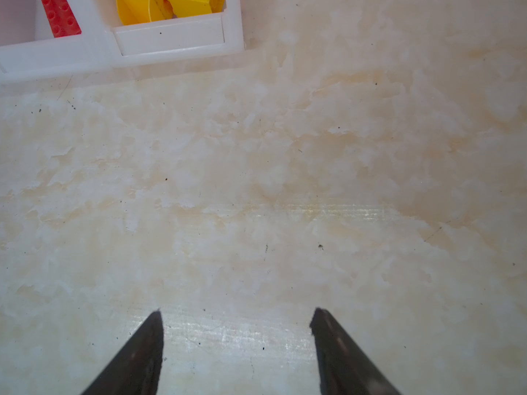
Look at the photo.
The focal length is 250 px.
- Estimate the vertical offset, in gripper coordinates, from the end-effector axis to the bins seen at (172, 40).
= Up 9.6 cm
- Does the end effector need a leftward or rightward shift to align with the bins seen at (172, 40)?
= left
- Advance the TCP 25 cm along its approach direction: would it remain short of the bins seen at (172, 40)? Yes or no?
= No
